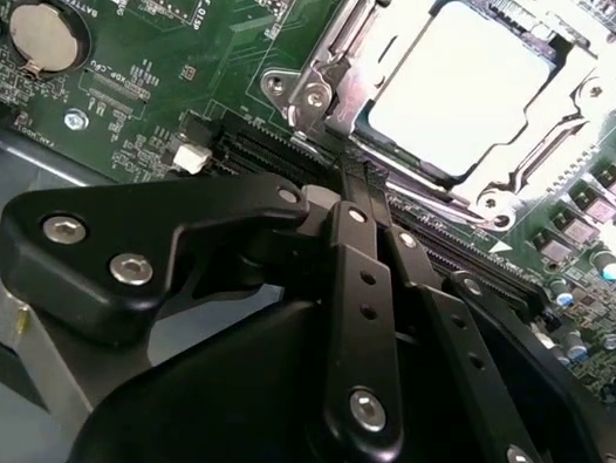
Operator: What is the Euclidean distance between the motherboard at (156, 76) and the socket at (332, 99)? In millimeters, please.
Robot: 57 mm
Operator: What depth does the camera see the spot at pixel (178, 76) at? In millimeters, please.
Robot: 146 mm
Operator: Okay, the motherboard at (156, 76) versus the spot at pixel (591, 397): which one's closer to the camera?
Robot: the spot at pixel (591, 397)
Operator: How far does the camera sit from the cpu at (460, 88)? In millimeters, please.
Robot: 134 mm
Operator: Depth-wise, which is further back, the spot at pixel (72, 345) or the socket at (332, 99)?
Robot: the socket at (332, 99)
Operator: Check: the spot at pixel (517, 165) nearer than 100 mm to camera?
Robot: no
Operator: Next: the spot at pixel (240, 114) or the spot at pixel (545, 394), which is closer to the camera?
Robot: the spot at pixel (545, 394)
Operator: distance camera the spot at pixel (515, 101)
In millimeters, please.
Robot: 136 mm
